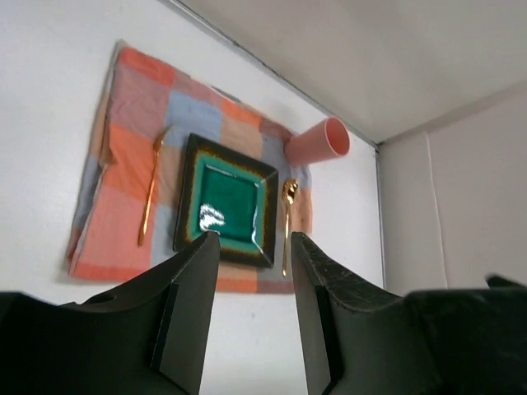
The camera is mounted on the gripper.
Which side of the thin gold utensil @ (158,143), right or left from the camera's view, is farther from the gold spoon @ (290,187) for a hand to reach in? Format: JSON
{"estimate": "left"}

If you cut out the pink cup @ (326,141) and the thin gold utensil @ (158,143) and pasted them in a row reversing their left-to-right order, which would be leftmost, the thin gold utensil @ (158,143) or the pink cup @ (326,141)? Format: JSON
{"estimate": "the pink cup"}

